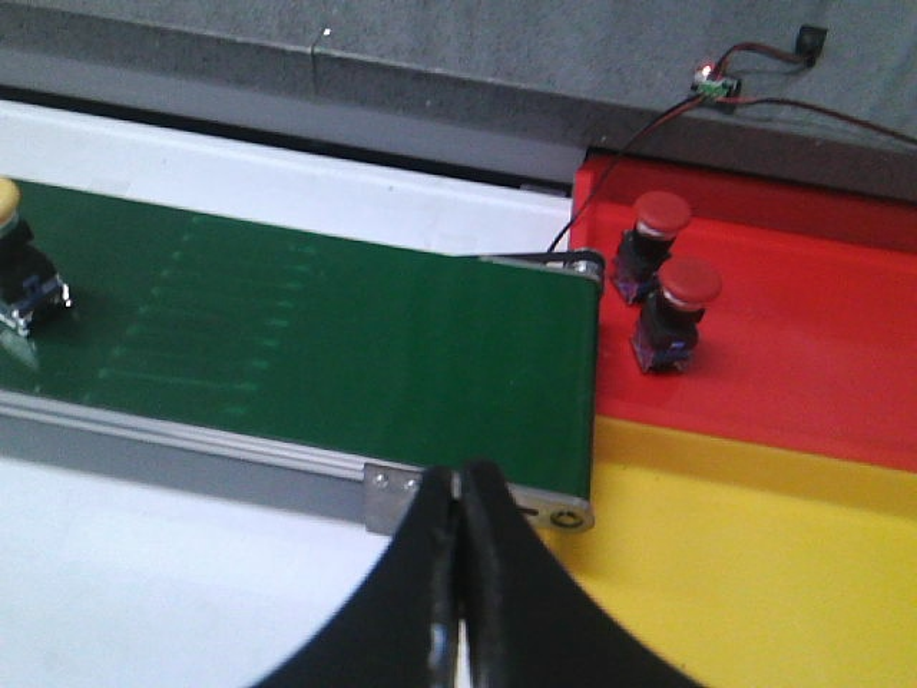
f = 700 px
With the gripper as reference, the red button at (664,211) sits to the right.
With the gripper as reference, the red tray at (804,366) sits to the right.
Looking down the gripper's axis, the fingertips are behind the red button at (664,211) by 37 centimeters.
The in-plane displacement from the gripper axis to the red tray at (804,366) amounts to 24 centimeters right and 13 centimeters down.
